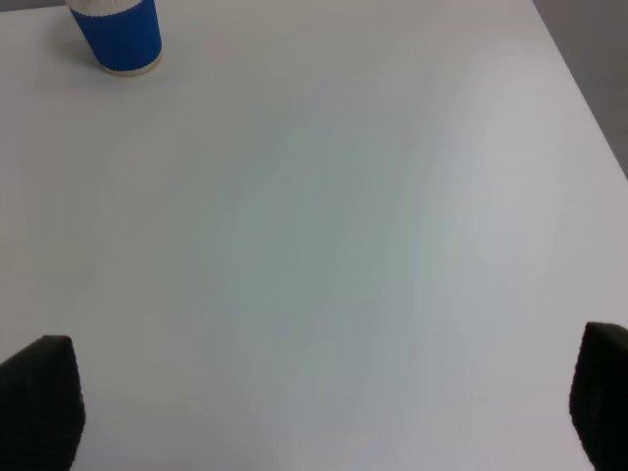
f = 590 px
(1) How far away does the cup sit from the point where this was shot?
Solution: 47.0 cm
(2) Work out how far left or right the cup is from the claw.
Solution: Left by 15.8 cm
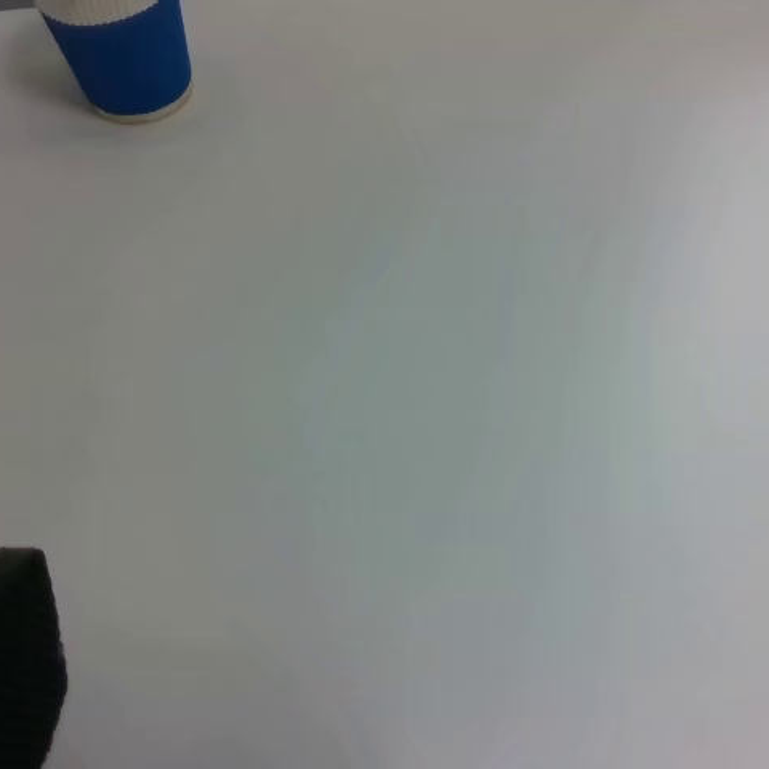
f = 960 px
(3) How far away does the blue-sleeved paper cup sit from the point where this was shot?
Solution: 47.2 cm
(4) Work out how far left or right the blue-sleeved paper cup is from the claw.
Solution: Left by 15.6 cm
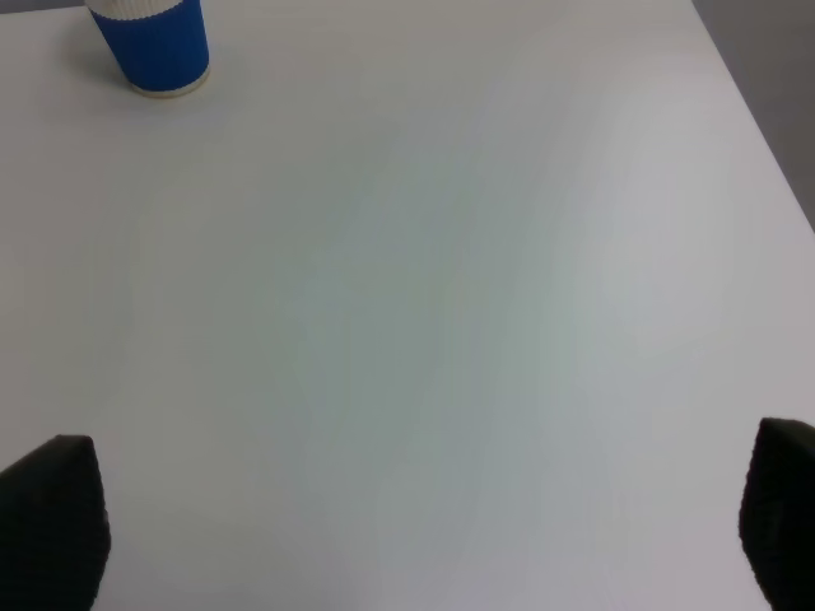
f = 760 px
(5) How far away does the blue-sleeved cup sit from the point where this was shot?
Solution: 47.1 cm
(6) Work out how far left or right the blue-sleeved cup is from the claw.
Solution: Left by 15.8 cm
